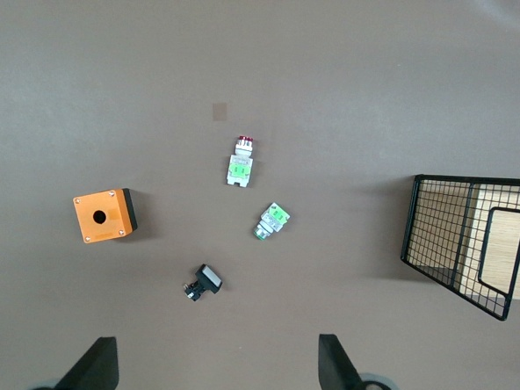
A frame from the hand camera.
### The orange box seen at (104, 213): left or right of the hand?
Left, no doubt.

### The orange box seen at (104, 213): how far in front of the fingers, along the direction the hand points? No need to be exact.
38 cm forward.

